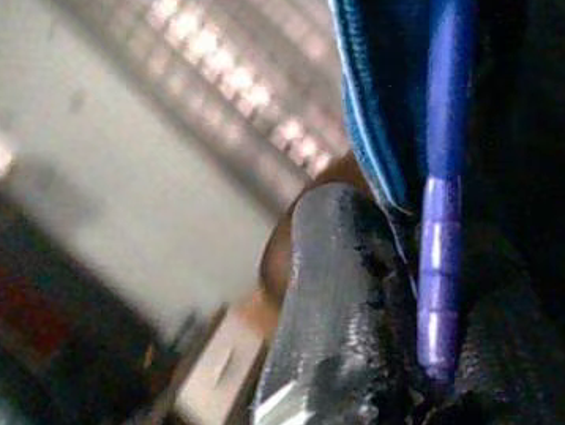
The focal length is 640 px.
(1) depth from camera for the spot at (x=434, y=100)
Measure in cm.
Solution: 6.4 cm
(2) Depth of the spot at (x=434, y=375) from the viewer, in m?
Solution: 0.062 m
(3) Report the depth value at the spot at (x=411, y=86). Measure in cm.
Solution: 7.0 cm
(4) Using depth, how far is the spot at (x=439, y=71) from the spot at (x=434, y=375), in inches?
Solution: 1.2 in
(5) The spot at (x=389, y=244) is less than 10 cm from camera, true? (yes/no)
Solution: yes
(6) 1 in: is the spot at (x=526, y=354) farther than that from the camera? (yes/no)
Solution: yes
